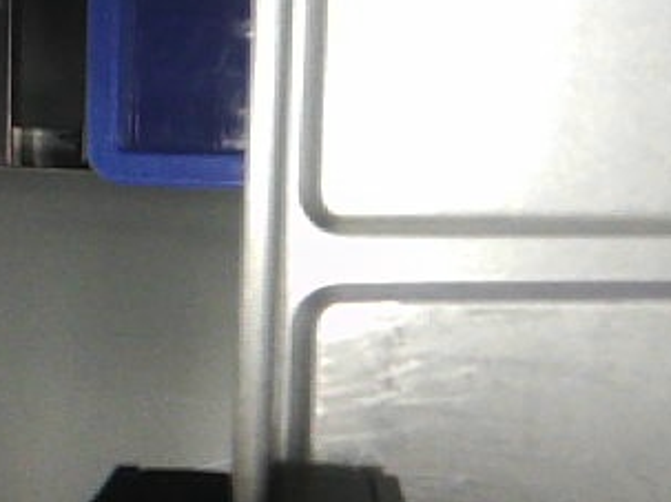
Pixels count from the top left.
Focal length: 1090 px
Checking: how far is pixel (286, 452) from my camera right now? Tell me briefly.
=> The distance from the camera to pixel (286, 452) is 12.7 cm.
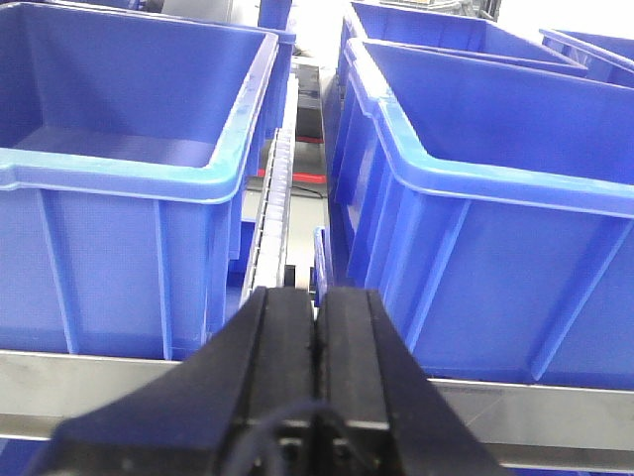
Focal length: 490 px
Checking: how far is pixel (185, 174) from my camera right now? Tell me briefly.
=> The distance from the camera to pixel (185, 174) is 27.1 cm.
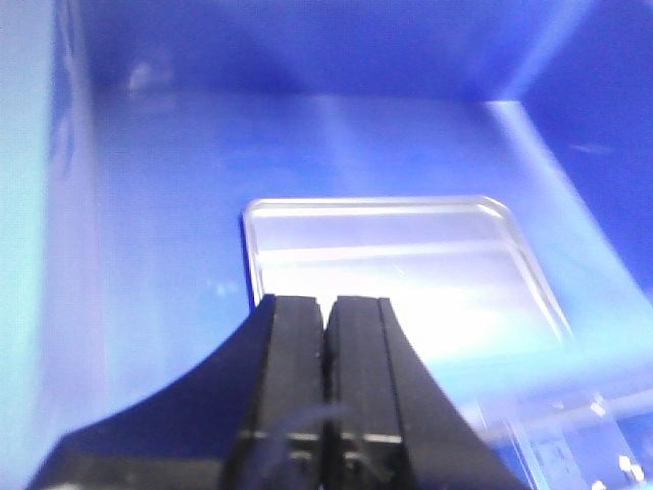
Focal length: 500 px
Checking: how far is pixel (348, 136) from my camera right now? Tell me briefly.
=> The distance from the camera to pixel (348, 136) is 47.4 cm.
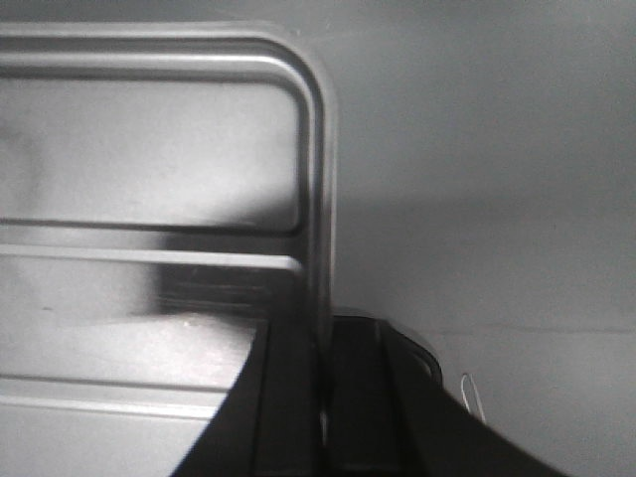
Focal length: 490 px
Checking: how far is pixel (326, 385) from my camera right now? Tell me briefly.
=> The distance from the camera to pixel (326, 385) is 9.5 cm.
